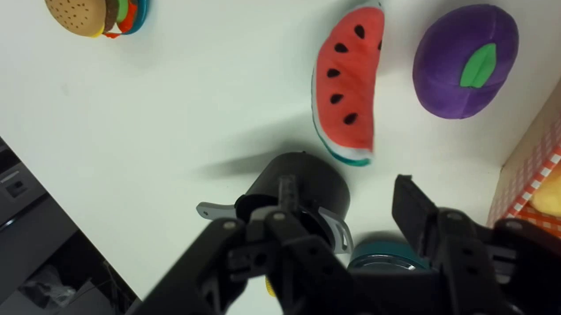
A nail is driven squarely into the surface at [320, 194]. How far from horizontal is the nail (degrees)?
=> 0
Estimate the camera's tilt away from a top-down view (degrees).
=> 41
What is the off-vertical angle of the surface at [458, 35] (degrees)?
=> 40
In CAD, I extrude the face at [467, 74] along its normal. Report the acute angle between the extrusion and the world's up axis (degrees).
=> 5
